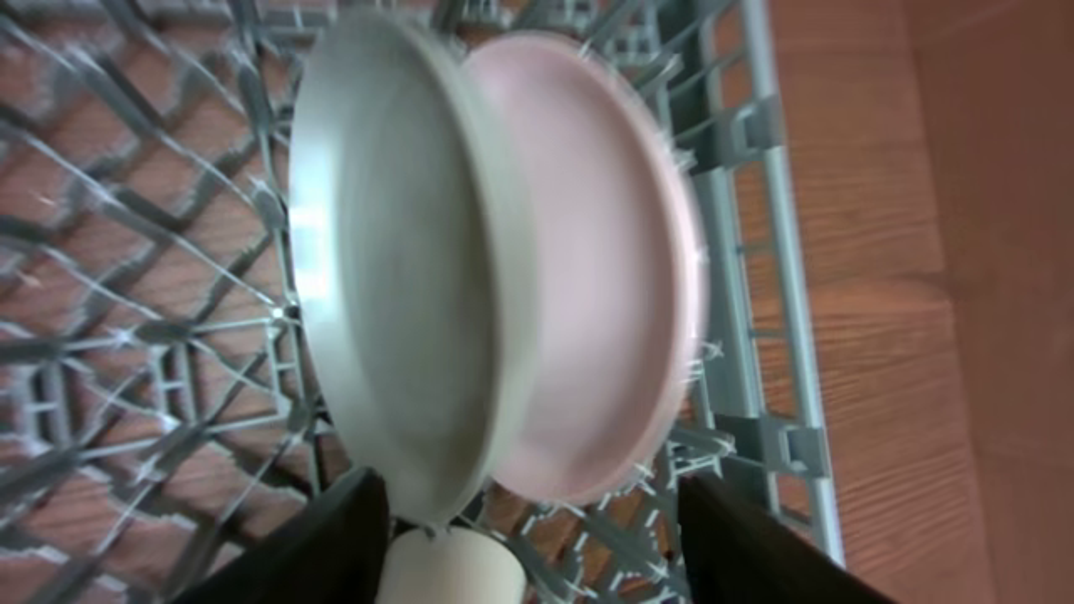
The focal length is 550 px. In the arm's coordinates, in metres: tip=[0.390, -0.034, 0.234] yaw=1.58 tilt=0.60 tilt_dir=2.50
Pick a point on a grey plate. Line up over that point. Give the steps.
Grey plate: pixel (411, 227)
Spot straight below the gripper: (405, 394)
Error right in the image ~ 0.000 m
Error up in the image ~ 0.067 m
Image right, in the arm's axes = (cos(yaw), sin(yaw)) = (cos(1.58), sin(1.58)) = (-0.009, 1.000)
Image up, in the arm's axes = (-sin(yaw), cos(yaw)) = (-1.000, -0.009)
Move = error right * image right + error up * image up = 0.000 * (-0.009, 1.000) + 0.067 * (-1.000, -0.009) = (-0.067, -0.001) m
New position = tip + move = (0.390, -0.034) + (-0.067, -0.001) = (0.323, -0.035) m
Length of the move = sqrt((-0.067)**2 + (-0.001)**2) = 0.067 m
Lined up already (within 0.02 m)? 0.067 >= 0.02, so no
